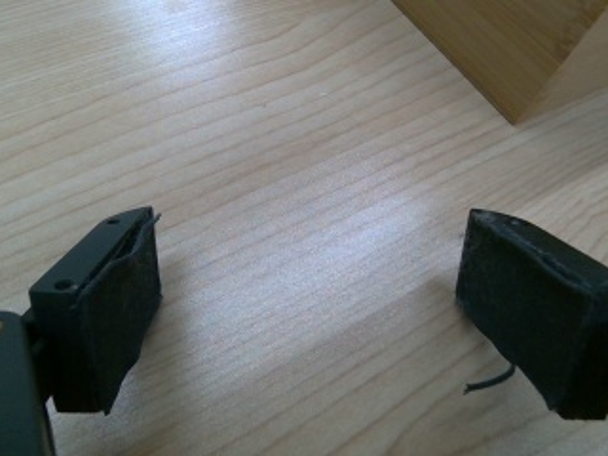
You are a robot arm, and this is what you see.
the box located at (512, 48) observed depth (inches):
5.0
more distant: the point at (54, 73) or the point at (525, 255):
point at (54, 73)
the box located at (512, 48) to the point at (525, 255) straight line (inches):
3.2
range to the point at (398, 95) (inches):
5.5
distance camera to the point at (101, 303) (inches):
2.5
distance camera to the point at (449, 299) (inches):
4.3
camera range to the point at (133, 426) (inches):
3.5
